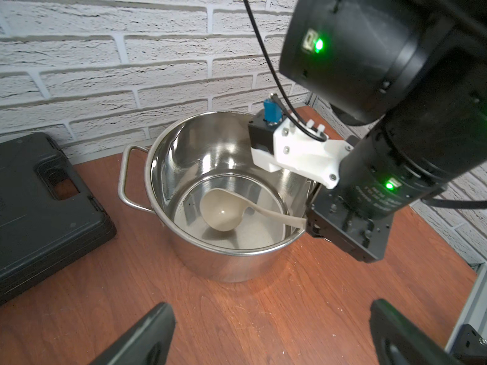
Question: Suppose you drive the end effector forward by 90 mm. Would you still come up short of the black case located at column 41, row 231?
Answer: Yes

Question: Which side of the fingers is the black case located at column 41, row 231 on, and how far over? Give it in mm. Roughly is fine.
Answer: Left 336 mm

